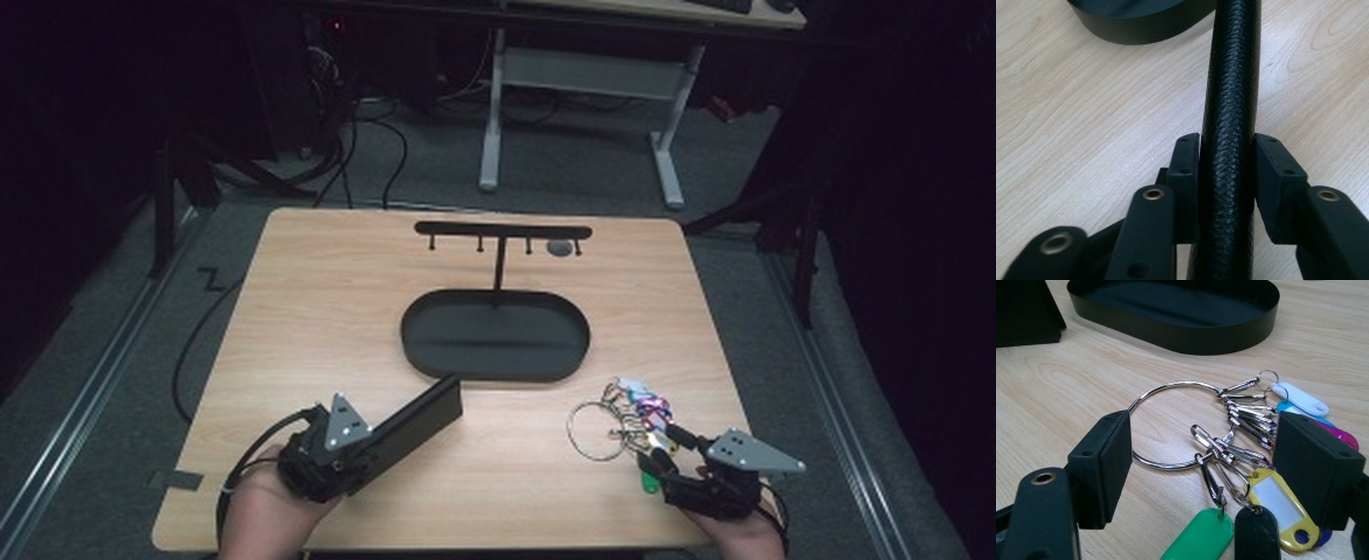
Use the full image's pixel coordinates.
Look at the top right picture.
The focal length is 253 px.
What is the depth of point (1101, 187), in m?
0.184
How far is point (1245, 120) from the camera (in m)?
0.101
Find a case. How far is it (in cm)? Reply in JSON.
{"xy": [1230, 116], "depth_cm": 10.0}
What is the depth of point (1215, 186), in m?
0.091
